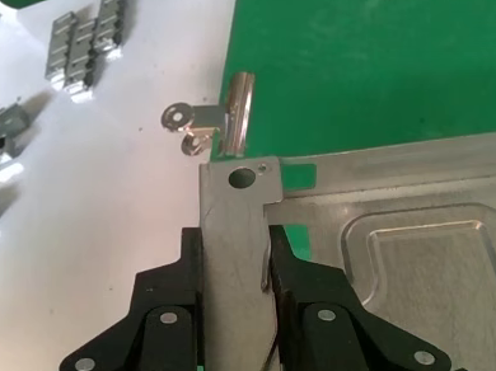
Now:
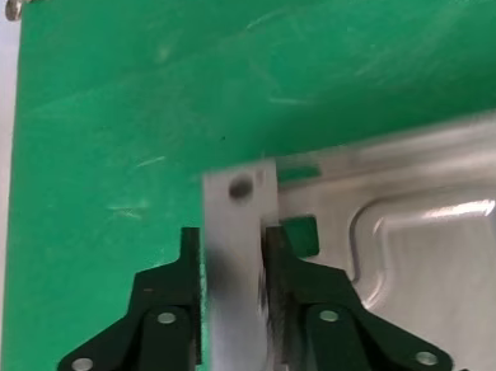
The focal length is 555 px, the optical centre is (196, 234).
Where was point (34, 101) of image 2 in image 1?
hidden
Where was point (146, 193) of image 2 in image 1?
hidden
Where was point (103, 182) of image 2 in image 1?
hidden
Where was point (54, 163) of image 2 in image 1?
hidden
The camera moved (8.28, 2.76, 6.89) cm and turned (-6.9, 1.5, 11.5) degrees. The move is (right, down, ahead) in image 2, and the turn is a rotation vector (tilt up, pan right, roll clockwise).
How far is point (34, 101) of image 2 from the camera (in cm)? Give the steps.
In image 1: hidden, so can't triangulate
Estimated depth ≈ 28.1 cm
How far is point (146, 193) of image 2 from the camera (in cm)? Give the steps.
In image 1: hidden, so can't triangulate
Estimated depth ≈ 23.1 cm
